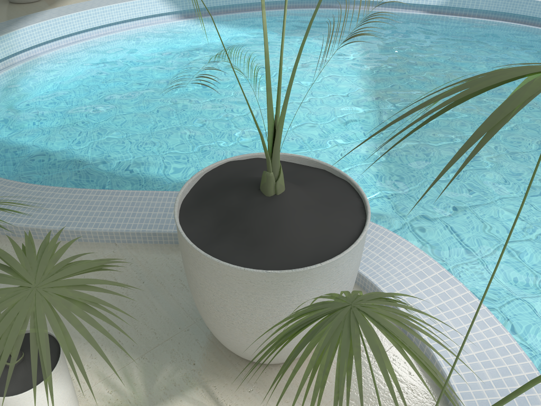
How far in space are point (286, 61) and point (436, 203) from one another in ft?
8.98

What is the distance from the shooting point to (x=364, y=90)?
4.55 meters

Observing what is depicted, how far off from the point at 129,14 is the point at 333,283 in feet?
17.9

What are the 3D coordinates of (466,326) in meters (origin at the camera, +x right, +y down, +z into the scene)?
(0.79, 0.50, 1.89)

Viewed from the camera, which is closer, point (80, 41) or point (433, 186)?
point (433, 186)

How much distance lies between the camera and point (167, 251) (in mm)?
2328

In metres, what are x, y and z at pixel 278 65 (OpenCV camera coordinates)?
(0.08, -1.47, 5.03)

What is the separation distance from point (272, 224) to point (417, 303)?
2.93 feet

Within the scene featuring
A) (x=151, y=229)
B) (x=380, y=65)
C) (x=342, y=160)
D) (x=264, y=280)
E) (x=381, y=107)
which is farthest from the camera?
(x=380, y=65)

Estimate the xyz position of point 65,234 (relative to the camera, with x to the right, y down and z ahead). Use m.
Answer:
(-1.03, 0.16, 2.35)

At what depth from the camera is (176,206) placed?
5.14ft

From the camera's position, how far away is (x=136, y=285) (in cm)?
215

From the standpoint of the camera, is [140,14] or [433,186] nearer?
[433,186]

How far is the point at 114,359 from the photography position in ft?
6.02

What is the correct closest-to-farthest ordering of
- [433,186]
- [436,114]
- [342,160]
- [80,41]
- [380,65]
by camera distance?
[436,114] < [433,186] < [342,160] < [380,65] < [80,41]

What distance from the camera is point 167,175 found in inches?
131

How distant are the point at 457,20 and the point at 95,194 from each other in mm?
5833

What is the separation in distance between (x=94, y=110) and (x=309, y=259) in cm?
334

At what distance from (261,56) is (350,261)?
167 inches

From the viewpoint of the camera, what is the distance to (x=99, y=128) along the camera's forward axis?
3869 mm

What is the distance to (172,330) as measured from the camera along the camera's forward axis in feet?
6.40

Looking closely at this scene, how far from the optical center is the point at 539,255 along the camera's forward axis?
2724 millimetres

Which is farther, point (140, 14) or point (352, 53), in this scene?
point (140, 14)
